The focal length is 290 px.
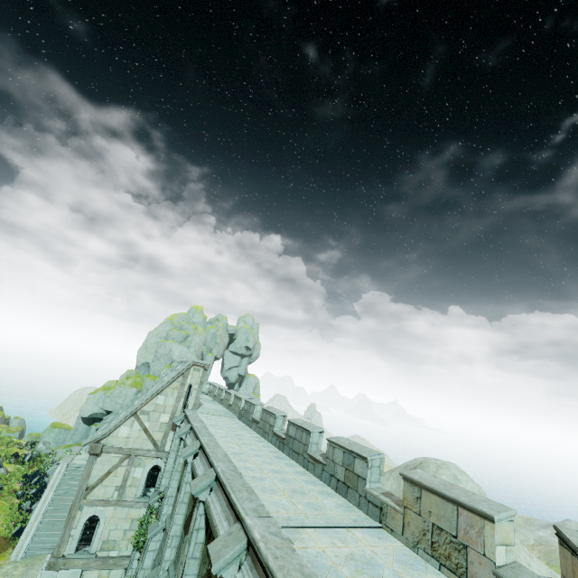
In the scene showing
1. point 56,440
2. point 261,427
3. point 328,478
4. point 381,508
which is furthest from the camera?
point 56,440

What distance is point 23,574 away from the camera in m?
16.7

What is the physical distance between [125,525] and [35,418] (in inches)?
3207

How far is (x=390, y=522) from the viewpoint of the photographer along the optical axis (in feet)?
24.1

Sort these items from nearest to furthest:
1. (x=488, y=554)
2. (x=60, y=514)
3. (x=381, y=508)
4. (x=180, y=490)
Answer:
(x=488, y=554) < (x=381, y=508) < (x=180, y=490) < (x=60, y=514)

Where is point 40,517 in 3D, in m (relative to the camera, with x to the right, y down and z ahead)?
(-16.99, 15.63, 19.73)

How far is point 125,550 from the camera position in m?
17.1

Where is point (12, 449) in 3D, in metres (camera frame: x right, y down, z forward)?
(-29.14, 16.87, 30.42)

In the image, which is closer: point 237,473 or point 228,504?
point 228,504

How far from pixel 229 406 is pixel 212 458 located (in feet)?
46.4

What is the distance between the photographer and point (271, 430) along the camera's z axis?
49.6 feet

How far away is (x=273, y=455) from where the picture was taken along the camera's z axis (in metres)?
12.5

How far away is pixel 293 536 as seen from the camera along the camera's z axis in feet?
20.3

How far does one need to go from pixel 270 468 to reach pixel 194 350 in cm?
2862

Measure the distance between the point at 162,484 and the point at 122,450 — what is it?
3246 millimetres

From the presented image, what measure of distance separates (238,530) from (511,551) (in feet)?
17.6

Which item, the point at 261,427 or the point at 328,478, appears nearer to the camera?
the point at 328,478

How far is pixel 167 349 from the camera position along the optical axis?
34938 mm

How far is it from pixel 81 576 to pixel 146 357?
875 inches

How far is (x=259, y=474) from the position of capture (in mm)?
9633

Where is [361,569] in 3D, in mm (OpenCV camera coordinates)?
(1387, 5348, 5512)

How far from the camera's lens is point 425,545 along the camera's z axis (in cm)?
639
